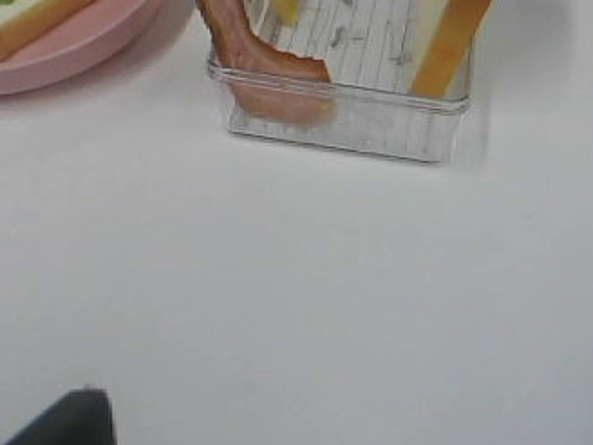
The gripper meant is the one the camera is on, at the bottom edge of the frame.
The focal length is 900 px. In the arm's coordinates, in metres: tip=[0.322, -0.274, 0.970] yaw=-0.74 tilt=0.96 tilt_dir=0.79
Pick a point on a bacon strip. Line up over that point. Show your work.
Bacon strip: at (239, 47)
Going straight down, the gripper lands: below the picture
Gap right in the picture ≈ -0.040 m
Gap up in the picture ≈ 0.279 m
Picture right, in the arm's axes = (cos(yaw), sin(yaw)) = (cos(-0.74), sin(-0.74)) = (0.738, -0.674)
Picture up, in the arm's axes = (-sin(yaw), cos(yaw)) = (0.674, 0.738)
Move = gap right · picture right + gap up · picture up = -0.040 · (0.738, -0.674) + 0.279 · (0.674, 0.738) = (0.159, 0.233) m
Goal = tip + move = (0.322, -0.274) + (0.159, 0.233) = (0.481, -0.041) m
Distance to move = √(0.159² + 0.233²) = 0.282 m
Lined up to begin with (within 0.02 m)? 0.282 ≥ 0.02, so no
